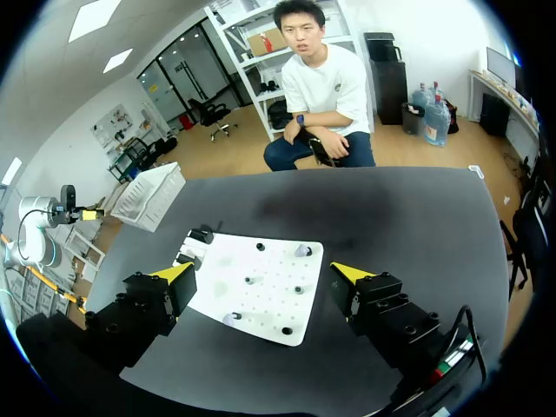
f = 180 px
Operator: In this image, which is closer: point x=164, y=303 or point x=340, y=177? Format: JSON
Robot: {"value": "point x=164, y=303"}
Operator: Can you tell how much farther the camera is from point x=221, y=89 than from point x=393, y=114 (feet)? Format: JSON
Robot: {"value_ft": 6.5}
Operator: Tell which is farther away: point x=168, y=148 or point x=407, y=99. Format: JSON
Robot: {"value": "point x=168, y=148"}
